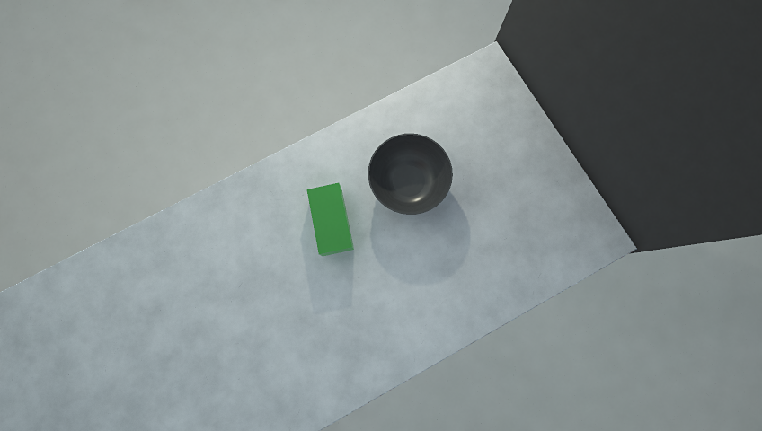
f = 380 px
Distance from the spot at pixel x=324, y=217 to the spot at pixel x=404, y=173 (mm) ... 188
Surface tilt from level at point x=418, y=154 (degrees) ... 45
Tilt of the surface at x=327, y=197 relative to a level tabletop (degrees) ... 0
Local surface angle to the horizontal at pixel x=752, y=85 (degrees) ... 90
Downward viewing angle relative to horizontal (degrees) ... 79
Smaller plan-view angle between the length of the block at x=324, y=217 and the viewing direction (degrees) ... 8
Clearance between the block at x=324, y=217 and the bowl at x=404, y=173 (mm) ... 57
